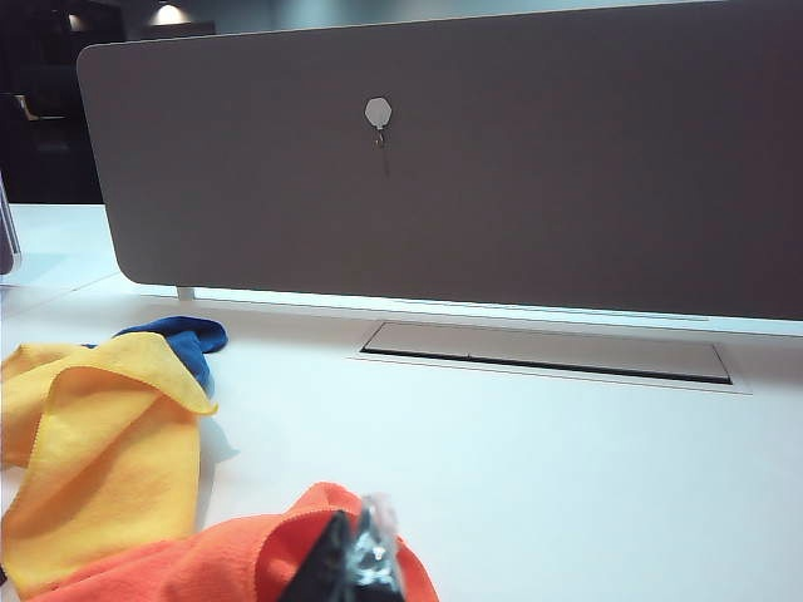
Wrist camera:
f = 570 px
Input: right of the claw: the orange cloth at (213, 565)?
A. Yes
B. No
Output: B
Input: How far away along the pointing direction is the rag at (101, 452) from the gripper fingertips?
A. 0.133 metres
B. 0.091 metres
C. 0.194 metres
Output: C
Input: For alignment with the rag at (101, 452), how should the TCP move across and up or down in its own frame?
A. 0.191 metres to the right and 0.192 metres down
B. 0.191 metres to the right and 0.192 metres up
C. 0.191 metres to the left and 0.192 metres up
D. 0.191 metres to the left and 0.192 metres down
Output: D
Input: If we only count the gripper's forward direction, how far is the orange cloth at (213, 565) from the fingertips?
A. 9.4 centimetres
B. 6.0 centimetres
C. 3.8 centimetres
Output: A
